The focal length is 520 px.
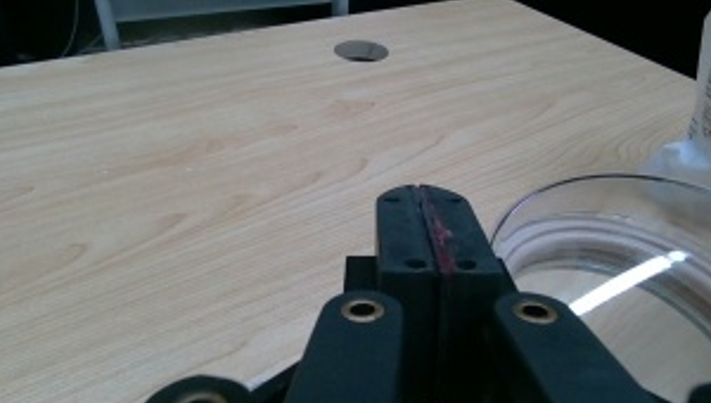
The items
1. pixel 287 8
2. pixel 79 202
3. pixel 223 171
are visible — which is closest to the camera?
pixel 79 202

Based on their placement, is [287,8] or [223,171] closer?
[223,171]

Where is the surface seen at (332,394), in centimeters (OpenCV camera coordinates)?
(-0.2, 2.1, 5.6)

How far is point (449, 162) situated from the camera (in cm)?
33.3

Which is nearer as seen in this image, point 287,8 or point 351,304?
point 351,304

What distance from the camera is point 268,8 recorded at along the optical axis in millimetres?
1671

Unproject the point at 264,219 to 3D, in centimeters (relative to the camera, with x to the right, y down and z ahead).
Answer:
(-4.9, 1.0, 28.2)

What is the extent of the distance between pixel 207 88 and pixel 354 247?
19.9cm

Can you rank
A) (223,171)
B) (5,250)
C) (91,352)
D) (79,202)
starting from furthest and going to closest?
(223,171) > (79,202) > (5,250) > (91,352)

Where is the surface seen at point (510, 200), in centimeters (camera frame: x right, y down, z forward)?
(9.3, -0.1, 30.6)

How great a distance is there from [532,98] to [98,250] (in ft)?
1.081

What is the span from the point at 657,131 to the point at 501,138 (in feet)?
0.421

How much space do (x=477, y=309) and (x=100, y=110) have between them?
0.353m

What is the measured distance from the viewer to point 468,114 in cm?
38.5

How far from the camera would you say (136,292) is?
0.782 ft

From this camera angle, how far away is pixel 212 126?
0.351 metres

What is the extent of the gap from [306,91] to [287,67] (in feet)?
0.143

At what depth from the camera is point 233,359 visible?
0.214 meters

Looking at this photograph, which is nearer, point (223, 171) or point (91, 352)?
point (91, 352)

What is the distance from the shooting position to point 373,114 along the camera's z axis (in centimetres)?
37.7

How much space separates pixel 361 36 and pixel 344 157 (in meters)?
0.204

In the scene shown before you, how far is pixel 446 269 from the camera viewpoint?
0.261 feet

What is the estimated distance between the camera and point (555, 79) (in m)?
0.444
